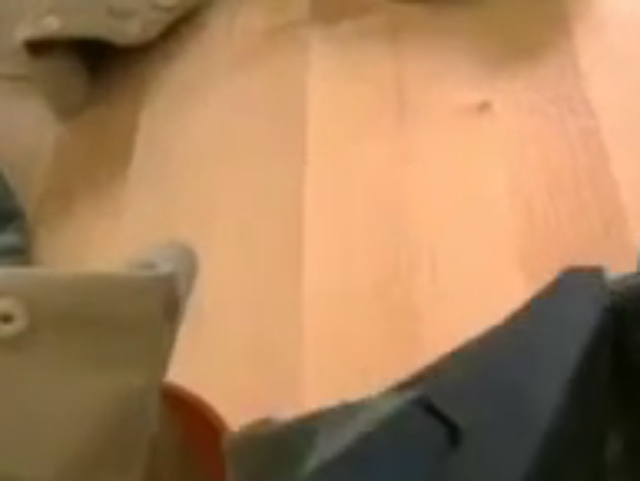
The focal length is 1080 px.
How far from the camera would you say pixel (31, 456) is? 238 millimetres
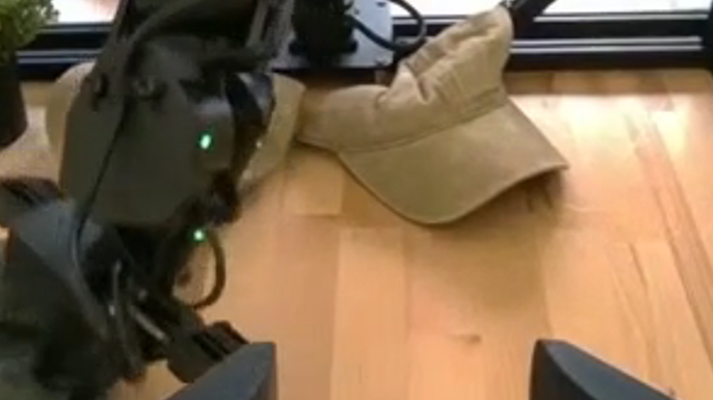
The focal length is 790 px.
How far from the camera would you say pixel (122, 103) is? 332 millimetres
